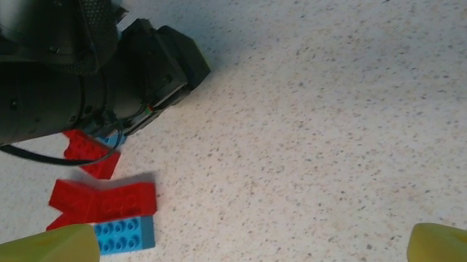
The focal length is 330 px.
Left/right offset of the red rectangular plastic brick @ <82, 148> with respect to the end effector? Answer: 0.188 m to the left
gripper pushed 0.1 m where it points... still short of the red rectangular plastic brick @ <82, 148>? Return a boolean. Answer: true
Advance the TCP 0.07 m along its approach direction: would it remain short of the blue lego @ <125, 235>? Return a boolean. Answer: true
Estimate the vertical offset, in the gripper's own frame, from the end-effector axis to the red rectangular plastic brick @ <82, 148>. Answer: 0.118 m down
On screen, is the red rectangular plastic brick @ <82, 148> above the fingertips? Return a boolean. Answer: true
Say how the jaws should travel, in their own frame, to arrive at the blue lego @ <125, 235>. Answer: 0.122 m to the left, then 0.170 m down, then 0.164 m forward
